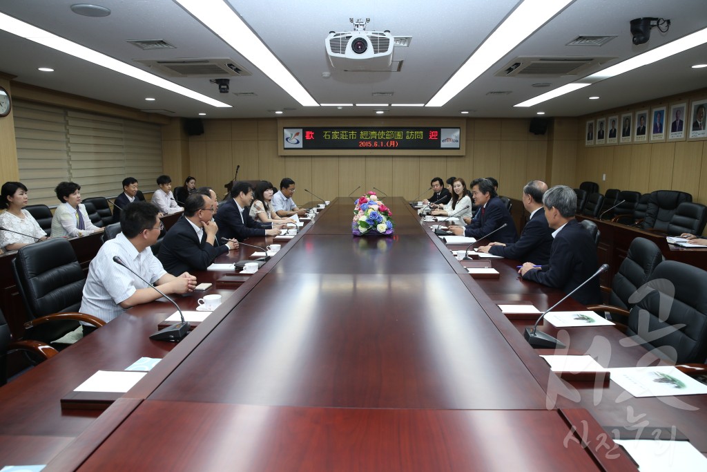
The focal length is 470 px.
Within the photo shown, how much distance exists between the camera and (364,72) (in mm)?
5027

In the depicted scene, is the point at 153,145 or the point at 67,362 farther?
the point at 153,145

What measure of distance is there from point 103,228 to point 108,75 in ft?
5.45

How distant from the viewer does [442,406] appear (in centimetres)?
106

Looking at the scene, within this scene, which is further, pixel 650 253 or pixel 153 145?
pixel 153 145

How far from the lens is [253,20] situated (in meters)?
3.28

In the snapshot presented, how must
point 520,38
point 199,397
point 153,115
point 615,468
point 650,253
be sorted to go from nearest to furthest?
point 615,468, point 199,397, point 650,253, point 520,38, point 153,115

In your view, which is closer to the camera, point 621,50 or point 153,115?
point 621,50

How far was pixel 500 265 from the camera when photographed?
3068 millimetres

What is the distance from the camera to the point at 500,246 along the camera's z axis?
3.35 metres

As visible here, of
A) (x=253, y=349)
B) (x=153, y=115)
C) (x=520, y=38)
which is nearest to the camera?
(x=253, y=349)

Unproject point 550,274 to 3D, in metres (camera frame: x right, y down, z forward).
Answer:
(1.04, 0.20, 2.50)

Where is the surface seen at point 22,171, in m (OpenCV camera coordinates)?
(-4.12, -0.80, 5.88)

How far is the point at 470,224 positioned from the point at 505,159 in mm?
5183

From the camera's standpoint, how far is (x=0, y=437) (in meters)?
1.11

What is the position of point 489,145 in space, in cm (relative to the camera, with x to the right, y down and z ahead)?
(279, -185, 967)

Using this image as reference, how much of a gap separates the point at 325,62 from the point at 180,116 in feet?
17.7

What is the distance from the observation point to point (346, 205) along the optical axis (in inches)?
259

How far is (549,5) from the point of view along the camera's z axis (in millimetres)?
2947

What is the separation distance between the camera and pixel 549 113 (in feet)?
28.2

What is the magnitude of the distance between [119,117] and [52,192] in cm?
195

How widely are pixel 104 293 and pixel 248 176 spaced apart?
7.80 metres

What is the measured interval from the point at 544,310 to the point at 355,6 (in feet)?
7.09
